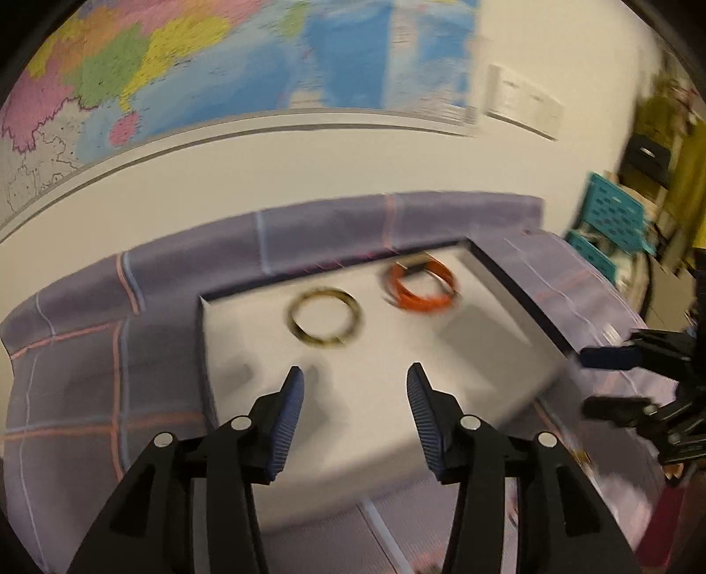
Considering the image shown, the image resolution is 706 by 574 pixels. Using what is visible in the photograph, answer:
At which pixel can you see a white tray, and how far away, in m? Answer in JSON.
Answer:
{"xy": [369, 390], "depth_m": 0.194}

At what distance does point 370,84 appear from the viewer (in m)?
0.222

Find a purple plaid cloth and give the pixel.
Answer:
(88, 398)

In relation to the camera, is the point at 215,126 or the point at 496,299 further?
the point at 496,299

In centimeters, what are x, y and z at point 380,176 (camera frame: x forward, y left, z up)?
(31.8, -3.4, 16.5)

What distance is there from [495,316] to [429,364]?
4.13 inches

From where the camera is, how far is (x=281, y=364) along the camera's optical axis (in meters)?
0.202

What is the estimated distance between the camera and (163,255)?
23.8cm

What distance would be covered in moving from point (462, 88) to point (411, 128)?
0.344 feet

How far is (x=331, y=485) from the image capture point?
0.144 m

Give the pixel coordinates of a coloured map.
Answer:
(220, 66)

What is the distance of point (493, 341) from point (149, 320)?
33.6cm

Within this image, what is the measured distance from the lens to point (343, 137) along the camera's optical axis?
10.34 inches

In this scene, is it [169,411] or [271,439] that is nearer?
[271,439]

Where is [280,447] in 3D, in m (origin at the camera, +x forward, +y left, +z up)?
(0.075, 0.023, -0.045)

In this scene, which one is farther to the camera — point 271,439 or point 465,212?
point 465,212

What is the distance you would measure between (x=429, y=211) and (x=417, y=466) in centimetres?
32.1

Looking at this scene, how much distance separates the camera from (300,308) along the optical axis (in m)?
0.240

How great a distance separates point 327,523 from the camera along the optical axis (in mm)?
127

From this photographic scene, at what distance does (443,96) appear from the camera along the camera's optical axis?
0.258 metres
